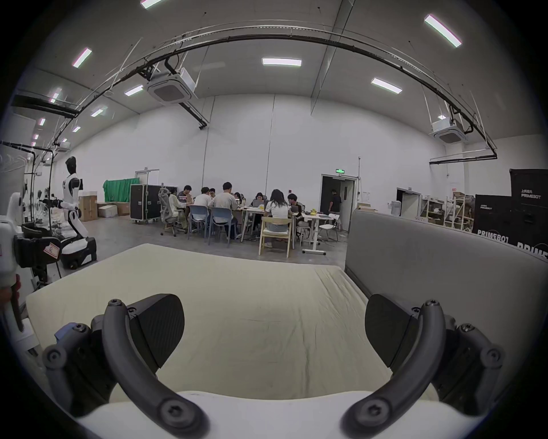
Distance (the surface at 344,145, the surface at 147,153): 8.9 m
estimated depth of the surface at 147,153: 5.9 m
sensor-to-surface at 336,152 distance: 5.8 m
